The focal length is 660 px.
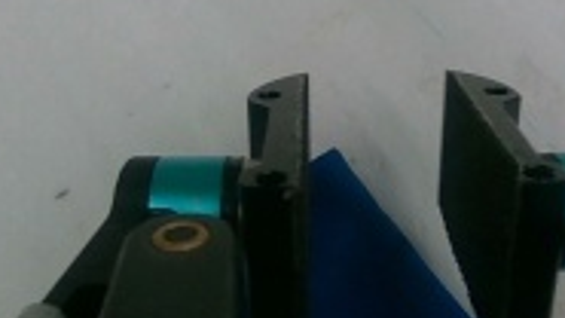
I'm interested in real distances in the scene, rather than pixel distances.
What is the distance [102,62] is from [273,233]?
7.0 cm

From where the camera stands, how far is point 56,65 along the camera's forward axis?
132 mm

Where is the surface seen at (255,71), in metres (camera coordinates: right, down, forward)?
(-0.005, -0.017, 0.127)

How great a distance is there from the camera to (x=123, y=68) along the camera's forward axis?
13.0 centimetres

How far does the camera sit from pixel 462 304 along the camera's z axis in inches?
4.24

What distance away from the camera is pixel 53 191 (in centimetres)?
12.3

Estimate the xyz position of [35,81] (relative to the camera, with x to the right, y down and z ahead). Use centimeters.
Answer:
(-4.8, -1.5, 13.1)

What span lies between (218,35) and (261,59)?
10 millimetres

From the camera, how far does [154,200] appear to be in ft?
0.28

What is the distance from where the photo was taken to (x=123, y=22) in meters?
0.13

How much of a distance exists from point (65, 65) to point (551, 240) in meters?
0.10

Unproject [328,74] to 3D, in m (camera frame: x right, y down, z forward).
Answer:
(0.009, -0.016, 0.125)

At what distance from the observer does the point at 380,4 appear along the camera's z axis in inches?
5.06

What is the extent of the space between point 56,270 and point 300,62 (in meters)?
0.06

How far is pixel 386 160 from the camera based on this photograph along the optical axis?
0.12 m

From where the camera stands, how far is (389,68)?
12.4 cm

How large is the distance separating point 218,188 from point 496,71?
0.06 m
